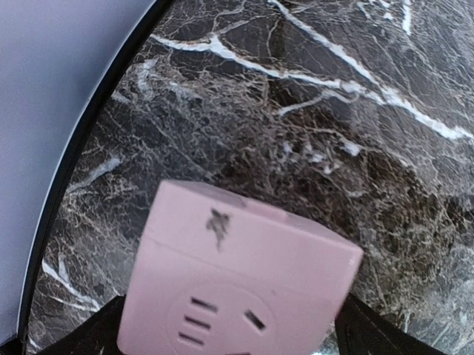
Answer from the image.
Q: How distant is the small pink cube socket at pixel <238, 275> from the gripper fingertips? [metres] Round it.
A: 0.04 m
